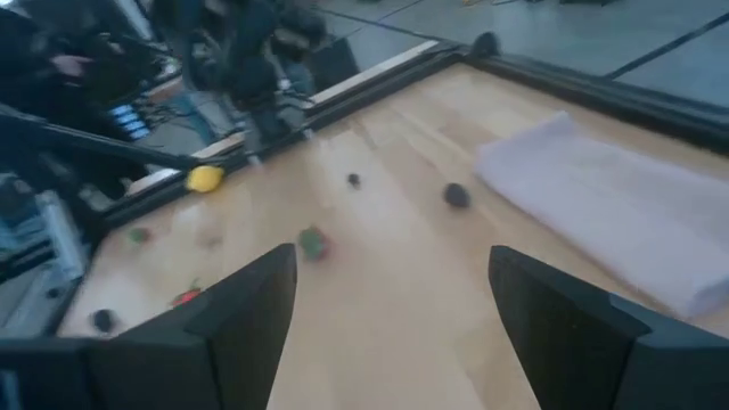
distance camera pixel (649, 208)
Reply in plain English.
About 29.6 cm.
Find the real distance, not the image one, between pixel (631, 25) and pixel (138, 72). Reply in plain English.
Around 303.1 cm.
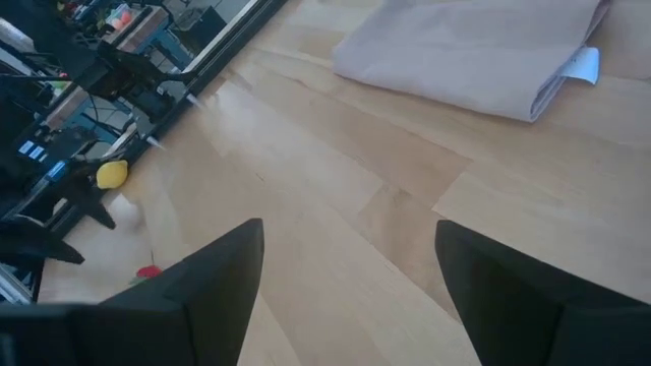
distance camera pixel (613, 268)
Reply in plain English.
About 16.4 cm.
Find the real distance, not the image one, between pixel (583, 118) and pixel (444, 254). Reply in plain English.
Around 18.3 cm.
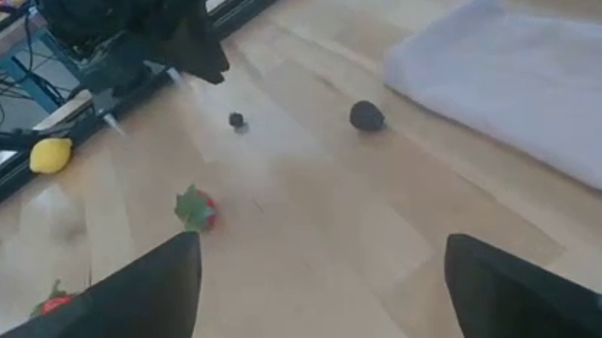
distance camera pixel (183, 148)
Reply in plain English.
About 51.7 cm.
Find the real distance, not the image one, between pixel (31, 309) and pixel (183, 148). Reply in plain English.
Around 21.8 cm.
